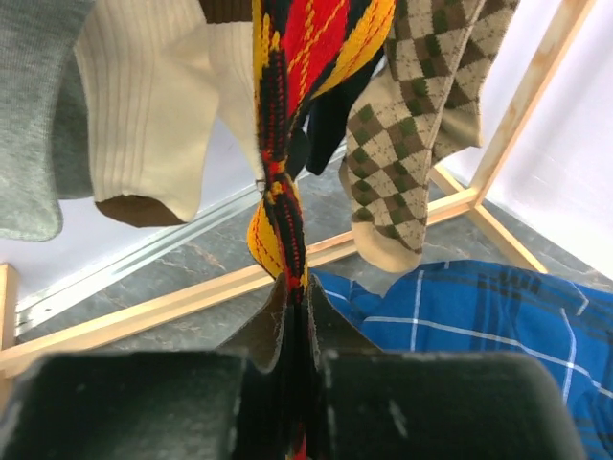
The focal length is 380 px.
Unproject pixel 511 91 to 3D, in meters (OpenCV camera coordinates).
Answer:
(0.276, -0.186, 0.494)

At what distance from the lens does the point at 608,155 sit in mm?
445

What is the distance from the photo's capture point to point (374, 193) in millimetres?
306

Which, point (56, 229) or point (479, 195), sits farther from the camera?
point (479, 195)

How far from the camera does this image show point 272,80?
0.267 feet

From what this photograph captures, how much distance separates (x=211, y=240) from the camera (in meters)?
0.499

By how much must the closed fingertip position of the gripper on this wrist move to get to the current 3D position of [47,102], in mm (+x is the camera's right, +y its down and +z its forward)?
(-109, -76, 11)

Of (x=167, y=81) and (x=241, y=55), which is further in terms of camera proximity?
(x=241, y=55)

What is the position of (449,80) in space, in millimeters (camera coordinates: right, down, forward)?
(82, -85, 210)

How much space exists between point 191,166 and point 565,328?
1.026 ft

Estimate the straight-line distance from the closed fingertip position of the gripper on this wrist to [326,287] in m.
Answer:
0.237

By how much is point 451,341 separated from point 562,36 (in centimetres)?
30.5

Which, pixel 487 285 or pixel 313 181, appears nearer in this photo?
pixel 487 285

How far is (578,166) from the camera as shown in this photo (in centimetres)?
47.6

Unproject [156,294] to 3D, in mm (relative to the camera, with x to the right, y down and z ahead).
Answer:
(-176, 76, 443)

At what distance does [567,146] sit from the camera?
1.556 feet

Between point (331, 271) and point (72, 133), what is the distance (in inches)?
12.53

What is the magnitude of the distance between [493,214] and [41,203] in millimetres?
549

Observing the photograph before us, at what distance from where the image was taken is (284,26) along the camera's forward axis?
3.06 inches

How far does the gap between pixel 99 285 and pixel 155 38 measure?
35.3 cm

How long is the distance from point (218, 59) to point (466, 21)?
158 millimetres

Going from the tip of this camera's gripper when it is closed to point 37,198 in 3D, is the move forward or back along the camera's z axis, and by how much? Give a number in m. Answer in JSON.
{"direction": "forward", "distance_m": 0.036}

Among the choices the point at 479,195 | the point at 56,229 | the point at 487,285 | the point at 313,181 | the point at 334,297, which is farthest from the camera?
the point at 313,181

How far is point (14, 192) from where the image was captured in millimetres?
186

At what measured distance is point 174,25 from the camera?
0.675 ft

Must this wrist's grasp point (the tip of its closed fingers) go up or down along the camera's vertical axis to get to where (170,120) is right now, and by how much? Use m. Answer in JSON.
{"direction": "up", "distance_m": 0.087}

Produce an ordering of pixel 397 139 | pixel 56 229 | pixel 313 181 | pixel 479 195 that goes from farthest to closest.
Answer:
pixel 313 181 → pixel 479 195 → pixel 397 139 → pixel 56 229
